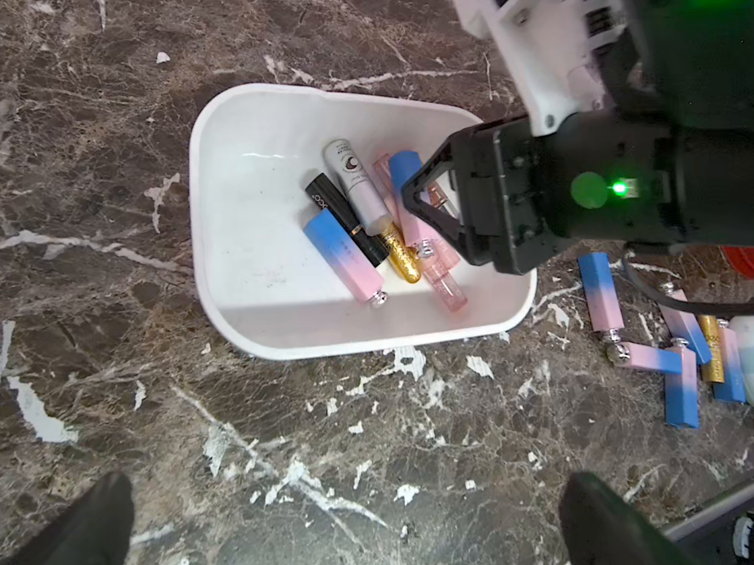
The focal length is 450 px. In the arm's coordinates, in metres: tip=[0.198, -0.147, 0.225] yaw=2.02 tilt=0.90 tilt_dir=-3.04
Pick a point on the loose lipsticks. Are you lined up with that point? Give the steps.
Loose lipsticks: at (602, 291)
Going straight down, the gripper lands at: (209, 443)
Gap right in the picture ~ 0.342 m
Gap up in the picture ~ 0.118 m
Picture right, in the arm's axes = (cos(yaw), sin(yaw)) = (cos(2.02), sin(2.02)) = (-0.434, 0.901)
Picture up, in the arm's axes = (-sin(yaw), cos(yaw)) = (-0.901, -0.434)
Move = gap right * picture right + gap up * picture up = 0.342 * (-0.434, 0.901) + 0.118 * (-0.901, -0.434) = (-0.255, 0.257) m
Target = tip + move = (0.198, -0.147) + (-0.255, 0.257) = (-0.057, 0.110) m
Length of the move = sqrt((-0.255)**2 + 0.257**2) = 0.362 m
Lined up (within 0.02 m)? 0.362 >= 0.02, so no
